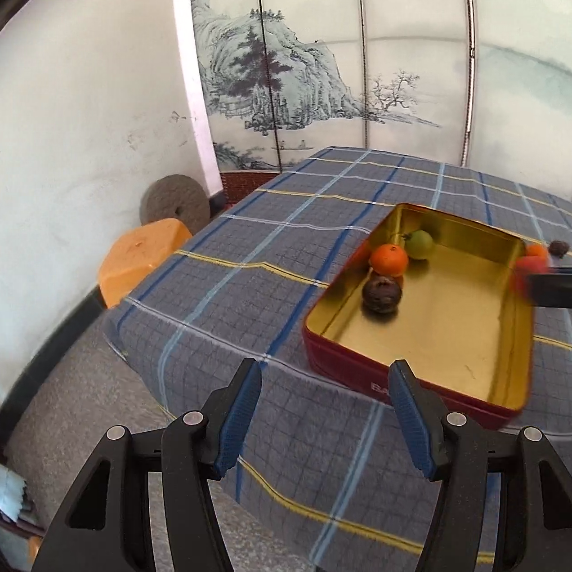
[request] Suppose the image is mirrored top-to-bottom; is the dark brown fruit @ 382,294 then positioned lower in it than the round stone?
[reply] no
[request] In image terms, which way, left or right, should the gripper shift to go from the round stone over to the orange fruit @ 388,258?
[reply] right
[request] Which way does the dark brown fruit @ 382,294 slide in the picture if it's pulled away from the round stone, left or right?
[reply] right
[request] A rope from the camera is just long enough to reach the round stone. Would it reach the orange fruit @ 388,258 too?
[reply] yes
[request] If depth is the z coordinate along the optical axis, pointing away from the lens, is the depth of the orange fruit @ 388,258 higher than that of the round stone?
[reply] no
